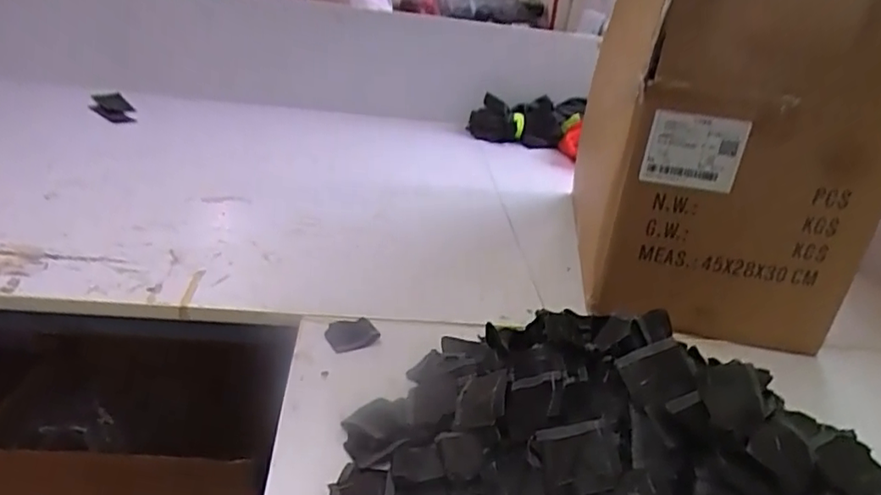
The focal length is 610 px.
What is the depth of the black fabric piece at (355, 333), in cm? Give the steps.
Opposite edges: (325, 340), (377, 329)
Real span ≈ 5.9 cm
Apparent span = √((377 − 325)² + (340 − 329)²) = 53 px
Depth = focal length × real span / apparent span = 610 × 5.9 / 53 = 67.9 cm
